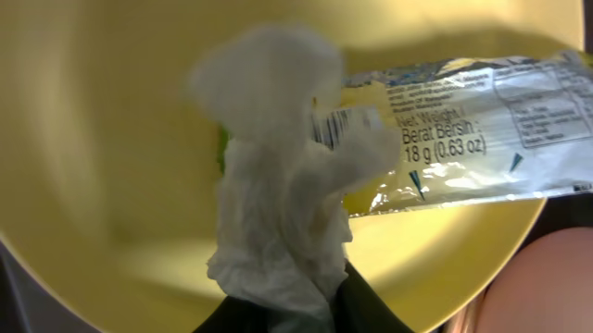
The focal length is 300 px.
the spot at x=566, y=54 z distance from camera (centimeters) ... 9.7
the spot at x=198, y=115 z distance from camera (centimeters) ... 9.7
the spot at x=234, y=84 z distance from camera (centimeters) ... 8.9
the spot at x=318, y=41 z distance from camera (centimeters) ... 9.9
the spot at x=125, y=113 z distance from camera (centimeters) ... 9.2
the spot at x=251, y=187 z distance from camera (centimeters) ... 7.2
